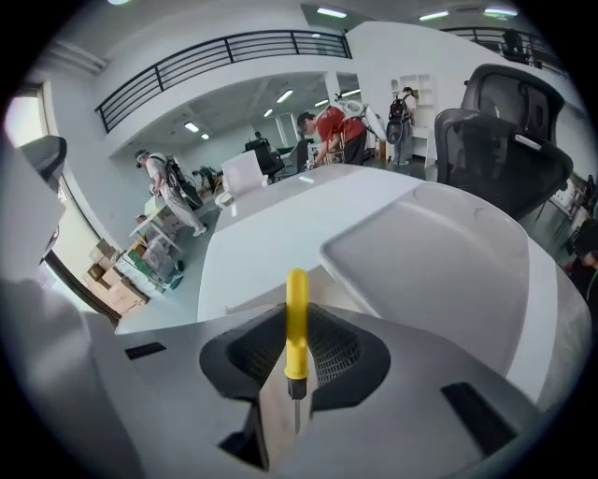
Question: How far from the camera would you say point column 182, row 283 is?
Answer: Point column 182, row 283 sits about 1.33 metres away.

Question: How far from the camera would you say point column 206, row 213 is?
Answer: Point column 206, row 213 sits about 2.97 metres away.

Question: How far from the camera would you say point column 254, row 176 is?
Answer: Point column 254, row 176 sits about 1.48 metres away.

